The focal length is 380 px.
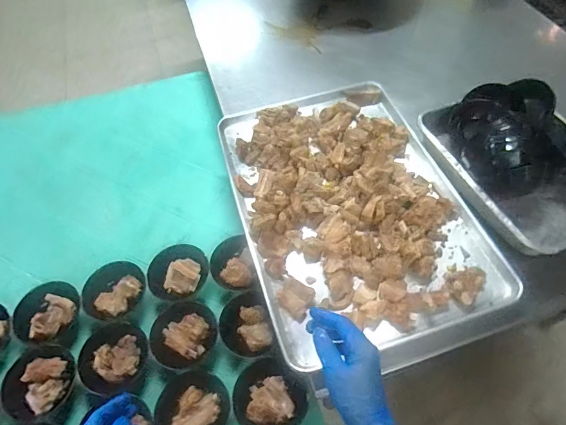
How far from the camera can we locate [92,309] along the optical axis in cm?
82.0

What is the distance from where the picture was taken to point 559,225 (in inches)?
30.73

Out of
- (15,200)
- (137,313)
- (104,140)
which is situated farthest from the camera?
(104,140)

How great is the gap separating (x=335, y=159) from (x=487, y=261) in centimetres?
38.3

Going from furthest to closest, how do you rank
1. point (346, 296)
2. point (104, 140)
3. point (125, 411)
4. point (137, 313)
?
point (104, 140), point (137, 313), point (346, 296), point (125, 411)

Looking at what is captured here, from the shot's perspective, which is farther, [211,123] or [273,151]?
[211,123]

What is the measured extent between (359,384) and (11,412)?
0.681m

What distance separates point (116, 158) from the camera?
1.106m

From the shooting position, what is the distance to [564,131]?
81.4cm

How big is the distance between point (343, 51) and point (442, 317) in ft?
2.733

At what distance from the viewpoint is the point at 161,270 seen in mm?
882

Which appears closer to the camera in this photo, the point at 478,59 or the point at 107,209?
the point at 107,209

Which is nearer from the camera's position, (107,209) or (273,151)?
(273,151)

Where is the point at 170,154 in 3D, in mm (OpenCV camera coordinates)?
(-330, -169, 1109)

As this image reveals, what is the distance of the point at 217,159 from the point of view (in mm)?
1096

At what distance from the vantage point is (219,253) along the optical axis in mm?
894

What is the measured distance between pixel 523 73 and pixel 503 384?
3.518 ft

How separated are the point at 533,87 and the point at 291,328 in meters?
0.734

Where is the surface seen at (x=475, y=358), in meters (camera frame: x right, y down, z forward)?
(0.705, 0.533, 1.382)

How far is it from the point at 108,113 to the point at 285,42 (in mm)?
596

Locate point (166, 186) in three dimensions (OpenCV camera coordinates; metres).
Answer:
(-0.321, -0.072, 1.039)

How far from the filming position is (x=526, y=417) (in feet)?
4.502

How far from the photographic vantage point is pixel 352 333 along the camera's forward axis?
0.460 metres
